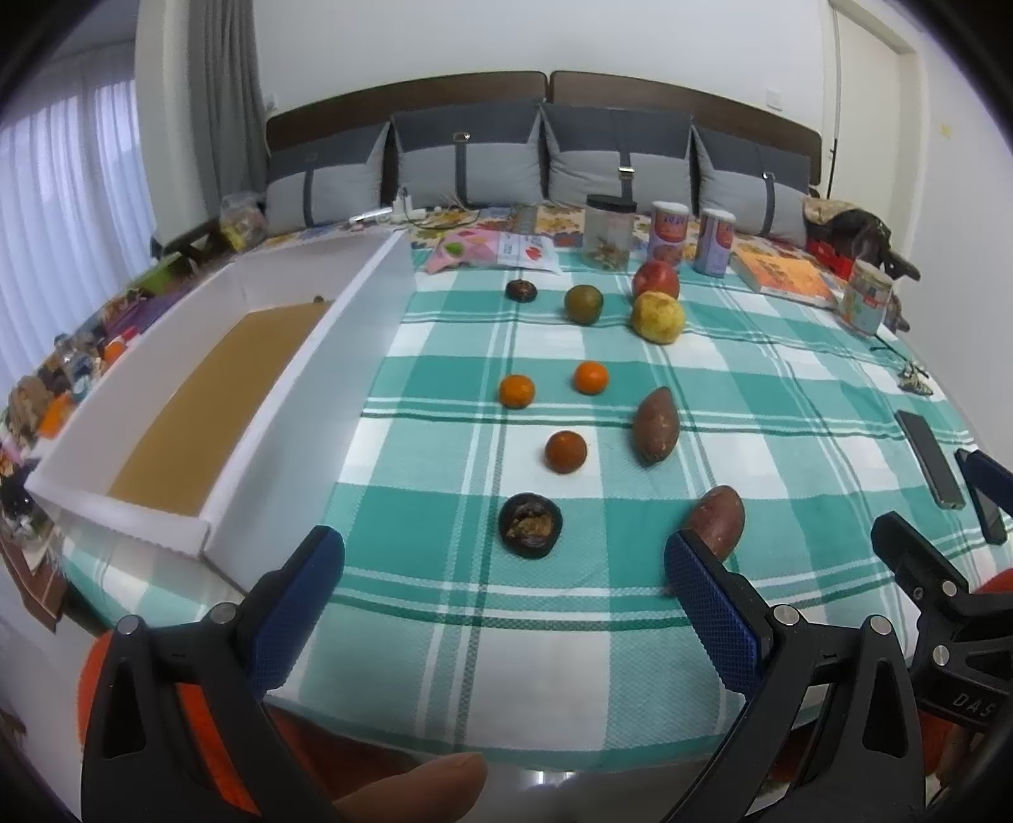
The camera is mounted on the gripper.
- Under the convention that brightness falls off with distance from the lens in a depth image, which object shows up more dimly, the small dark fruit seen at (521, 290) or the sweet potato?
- The small dark fruit
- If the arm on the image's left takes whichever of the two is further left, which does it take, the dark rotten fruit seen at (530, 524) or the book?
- The dark rotten fruit
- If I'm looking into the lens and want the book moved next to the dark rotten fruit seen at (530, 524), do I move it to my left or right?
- Right
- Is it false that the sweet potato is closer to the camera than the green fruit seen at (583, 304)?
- No
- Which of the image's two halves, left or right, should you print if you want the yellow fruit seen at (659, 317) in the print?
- Right
